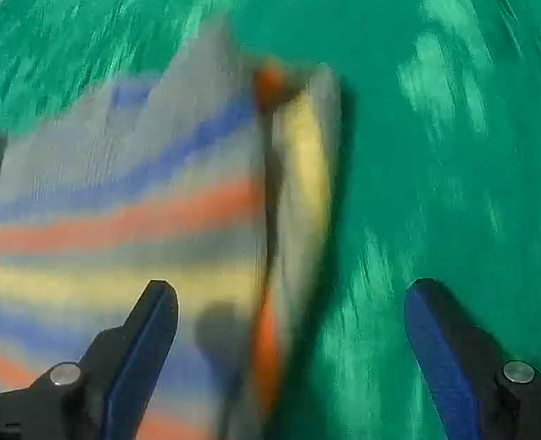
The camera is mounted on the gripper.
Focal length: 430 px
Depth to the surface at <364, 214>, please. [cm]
12.5 cm

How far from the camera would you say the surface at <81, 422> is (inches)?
2.7 in

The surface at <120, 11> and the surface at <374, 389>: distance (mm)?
341 mm

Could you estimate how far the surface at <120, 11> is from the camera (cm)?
31.7 cm

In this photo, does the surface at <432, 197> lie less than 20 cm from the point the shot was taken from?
Yes

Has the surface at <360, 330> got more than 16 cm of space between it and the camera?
No

